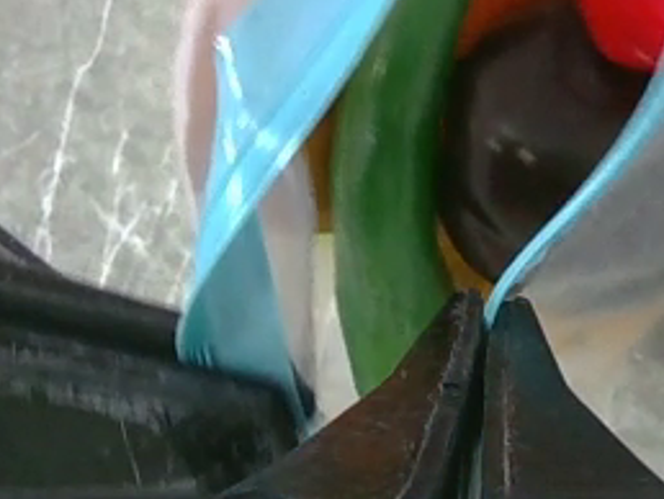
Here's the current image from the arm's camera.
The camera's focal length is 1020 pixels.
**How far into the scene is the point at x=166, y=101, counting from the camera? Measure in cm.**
Approximately 46.1 cm.

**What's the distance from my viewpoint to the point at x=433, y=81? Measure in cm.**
The camera is 20.1 cm from the point at x=433, y=81.

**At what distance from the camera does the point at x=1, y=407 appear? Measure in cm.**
Roughly 11.6 cm.

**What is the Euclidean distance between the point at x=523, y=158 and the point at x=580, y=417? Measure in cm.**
The distance is about 10.5 cm.

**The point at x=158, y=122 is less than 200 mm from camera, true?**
No

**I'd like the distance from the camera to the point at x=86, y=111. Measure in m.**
Roughly 0.514 m.

